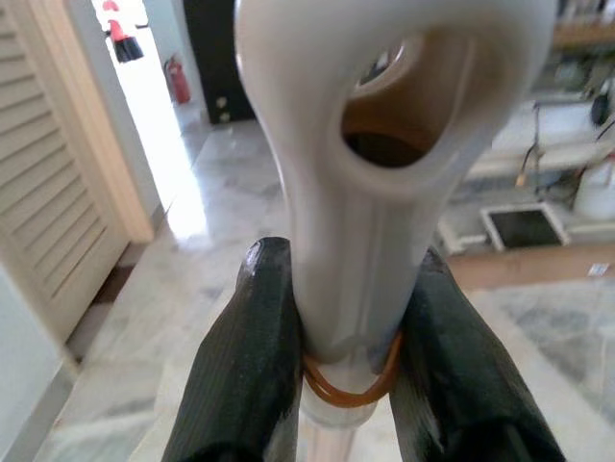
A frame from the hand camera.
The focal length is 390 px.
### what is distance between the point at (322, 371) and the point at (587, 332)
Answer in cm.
~128.8 cm

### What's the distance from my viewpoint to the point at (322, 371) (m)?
~0.075 m

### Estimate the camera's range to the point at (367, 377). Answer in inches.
~2.9 in

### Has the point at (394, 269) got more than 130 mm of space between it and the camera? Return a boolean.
false

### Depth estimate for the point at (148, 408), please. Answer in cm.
~101.2 cm

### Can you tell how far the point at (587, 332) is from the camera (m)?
~1.081 m

